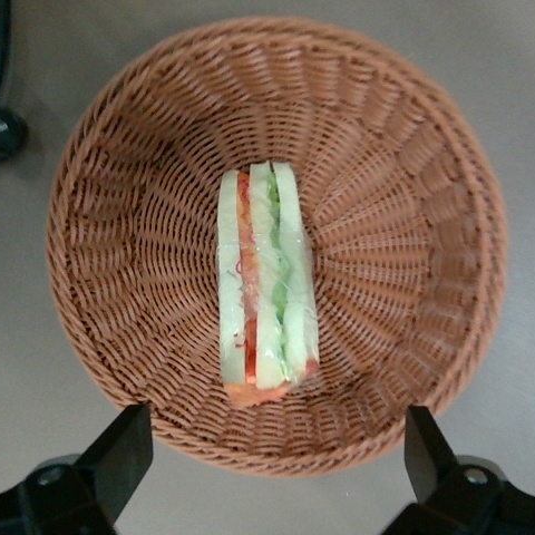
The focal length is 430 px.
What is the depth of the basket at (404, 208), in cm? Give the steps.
Real size: about 29.3 cm
Edge pixels: (48, 246), (505, 246)
Size in pixels = 505 - 48 = 457 px
Depth = focal length * real size / size in pixels = 430 * 29.3 / 457 = 27.6 cm
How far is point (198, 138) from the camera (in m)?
0.305
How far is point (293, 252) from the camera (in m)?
0.255
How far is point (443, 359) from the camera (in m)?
0.284
